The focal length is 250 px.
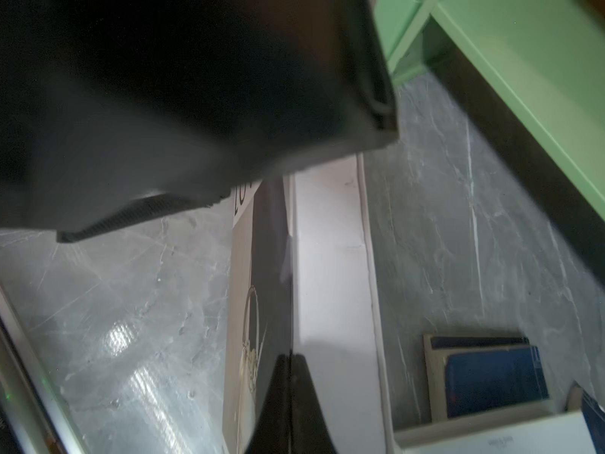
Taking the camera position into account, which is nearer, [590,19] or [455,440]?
[455,440]

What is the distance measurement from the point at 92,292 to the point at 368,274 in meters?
0.27

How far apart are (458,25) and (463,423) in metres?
0.35

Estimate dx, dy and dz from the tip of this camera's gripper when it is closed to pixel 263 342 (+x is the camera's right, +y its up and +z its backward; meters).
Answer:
(-0.013, -0.005, -0.030)

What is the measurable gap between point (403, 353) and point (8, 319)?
38.7 centimetres

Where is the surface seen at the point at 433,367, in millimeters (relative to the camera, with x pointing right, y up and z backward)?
(134, -134, -272)

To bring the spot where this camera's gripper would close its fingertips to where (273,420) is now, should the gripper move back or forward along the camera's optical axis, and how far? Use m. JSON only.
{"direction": "back", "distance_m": 0.031}

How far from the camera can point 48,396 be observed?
21.6 cm

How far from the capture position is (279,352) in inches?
3.98

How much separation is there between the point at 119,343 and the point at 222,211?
0.15m

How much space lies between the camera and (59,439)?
0.21 meters

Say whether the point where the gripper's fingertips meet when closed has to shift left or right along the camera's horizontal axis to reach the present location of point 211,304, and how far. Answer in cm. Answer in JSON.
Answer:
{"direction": "left", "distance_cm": 8.8}

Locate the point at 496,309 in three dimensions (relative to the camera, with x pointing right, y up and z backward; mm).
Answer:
(234, -93, -324)

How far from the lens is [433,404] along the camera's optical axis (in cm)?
27.4

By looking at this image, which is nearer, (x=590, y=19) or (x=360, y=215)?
(x=360, y=215)

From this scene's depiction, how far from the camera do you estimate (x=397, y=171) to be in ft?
1.14

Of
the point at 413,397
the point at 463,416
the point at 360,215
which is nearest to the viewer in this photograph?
the point at 360,215

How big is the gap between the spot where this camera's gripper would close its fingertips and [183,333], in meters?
0.20

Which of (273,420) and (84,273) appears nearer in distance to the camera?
(273,420)

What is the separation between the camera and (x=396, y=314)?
0.30m

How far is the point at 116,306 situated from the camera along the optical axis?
0.790 feet

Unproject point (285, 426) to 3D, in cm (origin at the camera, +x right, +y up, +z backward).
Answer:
(-0.4, -4.6, -6.3)

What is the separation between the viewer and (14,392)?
0.695 ft

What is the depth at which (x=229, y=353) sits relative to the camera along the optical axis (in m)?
0.23

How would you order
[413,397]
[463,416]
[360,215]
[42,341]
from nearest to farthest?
[360,215], [42,341], [463,416], [413,397]

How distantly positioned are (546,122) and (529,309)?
0.22 m

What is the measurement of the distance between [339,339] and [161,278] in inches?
8.89
